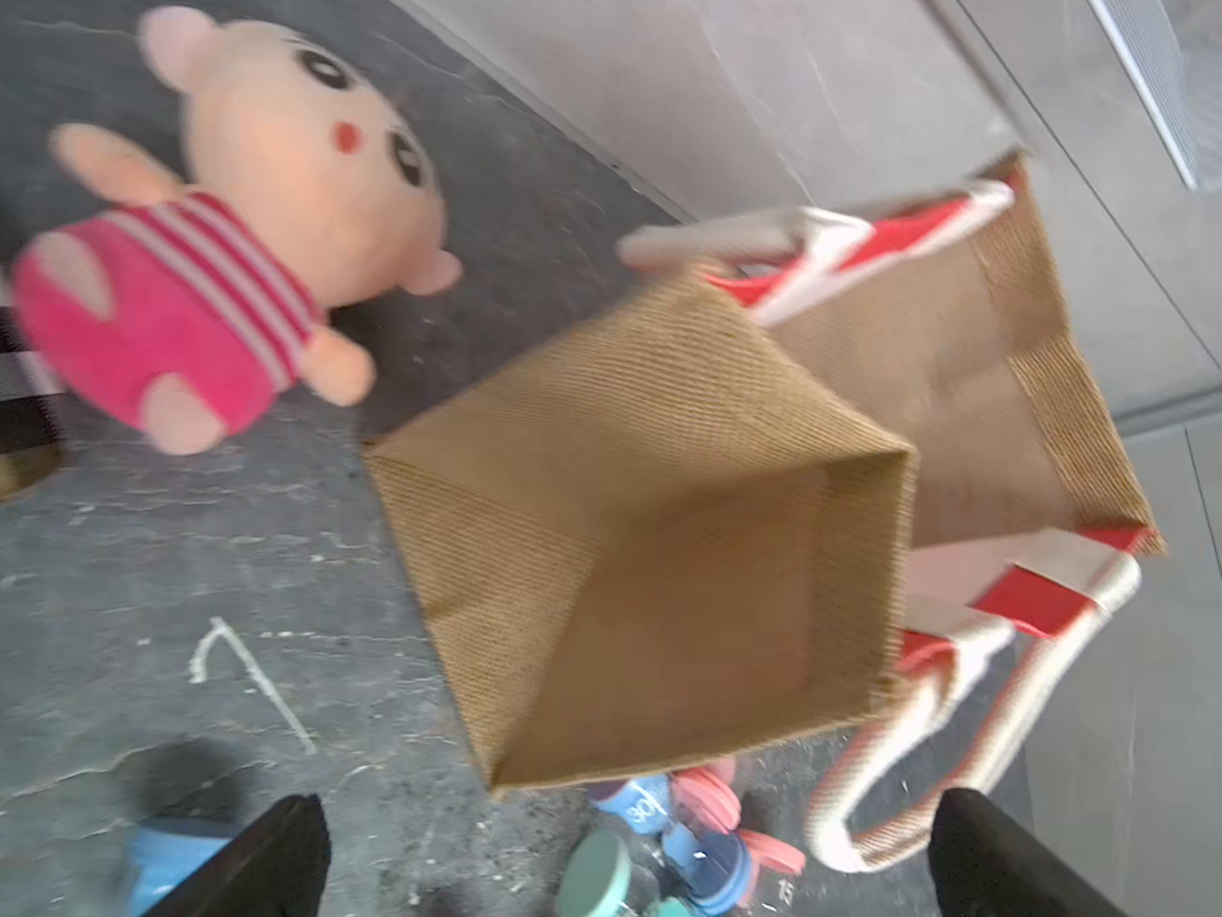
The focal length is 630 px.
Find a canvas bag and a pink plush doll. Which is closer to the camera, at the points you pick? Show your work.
Canvas bag: pixel (913, 304), depth ≈ 33.0 cm
Pink plush doll: pixel (173, 300), depth ≈ 23.0 cm
Comparison: 23.0 < 33.0
Closer to the camera: pink plush doll
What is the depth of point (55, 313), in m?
0.216
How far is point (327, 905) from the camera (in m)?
0.269
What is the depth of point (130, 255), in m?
0.226
